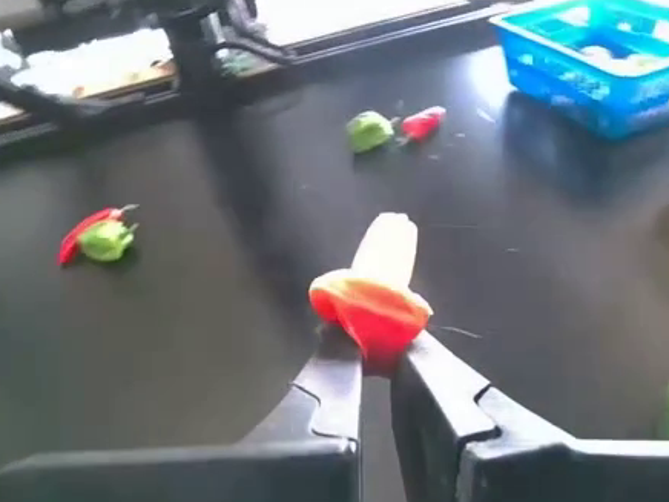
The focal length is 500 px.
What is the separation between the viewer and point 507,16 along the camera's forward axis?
17.01 inches

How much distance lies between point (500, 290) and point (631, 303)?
65mm

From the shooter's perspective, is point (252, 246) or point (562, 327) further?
point (252, 246)

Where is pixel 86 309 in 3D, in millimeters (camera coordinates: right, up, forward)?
(-159, -38, 322)

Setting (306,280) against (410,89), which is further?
(410,89)

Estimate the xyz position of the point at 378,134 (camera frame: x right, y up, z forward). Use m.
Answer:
(0.035, 0.092, 0.402)

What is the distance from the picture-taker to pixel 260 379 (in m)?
0.258

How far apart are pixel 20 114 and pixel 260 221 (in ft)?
1.204

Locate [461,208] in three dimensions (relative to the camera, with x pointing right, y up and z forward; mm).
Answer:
(85, 29, 336)

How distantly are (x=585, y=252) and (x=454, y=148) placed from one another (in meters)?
0.145

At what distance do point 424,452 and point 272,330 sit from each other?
21.4cm

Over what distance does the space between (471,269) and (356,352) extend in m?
0.217

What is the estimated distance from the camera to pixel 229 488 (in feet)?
0.114

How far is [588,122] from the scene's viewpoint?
1.222ft

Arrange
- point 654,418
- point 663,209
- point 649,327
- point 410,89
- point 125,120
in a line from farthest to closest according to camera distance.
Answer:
point 125,120
point 410,89
point 663,209
point 649,327
point 654,418

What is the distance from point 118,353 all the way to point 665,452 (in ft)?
0.969

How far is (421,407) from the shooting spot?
76 millimetres

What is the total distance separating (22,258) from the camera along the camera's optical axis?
379mm

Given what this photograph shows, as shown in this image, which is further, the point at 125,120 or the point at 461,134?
the point at 125,120

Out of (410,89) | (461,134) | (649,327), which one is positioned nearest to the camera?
(649,327)

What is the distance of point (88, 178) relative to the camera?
1.509ft

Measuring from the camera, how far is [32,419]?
262 millimetres

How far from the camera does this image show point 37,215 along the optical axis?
42.4 cm
